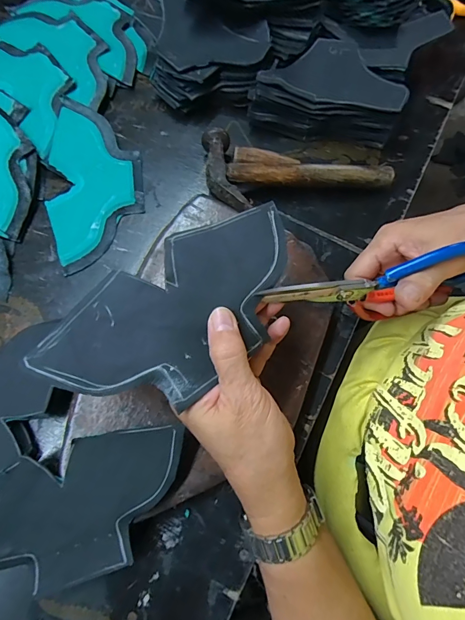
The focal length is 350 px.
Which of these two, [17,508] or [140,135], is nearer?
[17,508]

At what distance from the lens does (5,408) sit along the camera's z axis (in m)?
0.281

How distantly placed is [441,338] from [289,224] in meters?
0.177

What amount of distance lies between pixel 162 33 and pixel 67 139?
0.498 feet

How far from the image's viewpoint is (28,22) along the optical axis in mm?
410

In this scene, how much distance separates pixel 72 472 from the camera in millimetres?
265

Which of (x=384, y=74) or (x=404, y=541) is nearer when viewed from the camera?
(x=404, y=541)

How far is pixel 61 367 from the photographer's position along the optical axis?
0.713 ft

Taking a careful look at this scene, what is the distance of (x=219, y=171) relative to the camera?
33.4 centimetres

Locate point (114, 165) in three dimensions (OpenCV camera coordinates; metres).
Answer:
(-0.122, -0.151, 0.369)

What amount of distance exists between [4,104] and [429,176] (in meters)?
1.306

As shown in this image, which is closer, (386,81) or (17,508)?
(17,508)

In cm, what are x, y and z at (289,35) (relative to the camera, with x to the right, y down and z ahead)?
(6.1, -29.5, 38.2)

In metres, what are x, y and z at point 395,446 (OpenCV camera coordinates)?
(0.106, 0.089, 0.232)

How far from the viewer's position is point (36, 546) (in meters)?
0.252

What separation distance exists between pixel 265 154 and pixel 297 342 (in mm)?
192

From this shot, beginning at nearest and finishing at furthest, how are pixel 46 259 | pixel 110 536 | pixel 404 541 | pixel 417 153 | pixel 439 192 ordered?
pixel 404 541 < pixel 110 536 < pixel 46 259 < pixel 417 153 < pixel 439 192

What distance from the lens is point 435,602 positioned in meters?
0.164

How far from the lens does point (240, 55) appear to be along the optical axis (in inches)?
14.47

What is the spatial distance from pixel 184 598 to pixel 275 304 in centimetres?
22.4

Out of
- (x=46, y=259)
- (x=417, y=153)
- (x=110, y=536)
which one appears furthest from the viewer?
(x=417, y=153)

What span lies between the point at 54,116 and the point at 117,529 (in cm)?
39.5

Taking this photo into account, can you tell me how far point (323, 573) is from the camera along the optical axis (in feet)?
0.724
